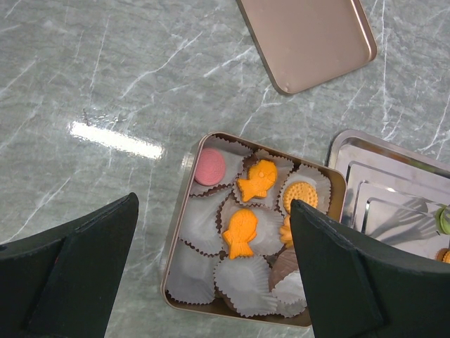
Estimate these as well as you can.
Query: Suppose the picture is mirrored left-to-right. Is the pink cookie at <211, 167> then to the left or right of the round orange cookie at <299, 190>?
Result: Right
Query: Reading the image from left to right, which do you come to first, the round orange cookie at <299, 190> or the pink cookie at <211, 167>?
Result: The pink cookie
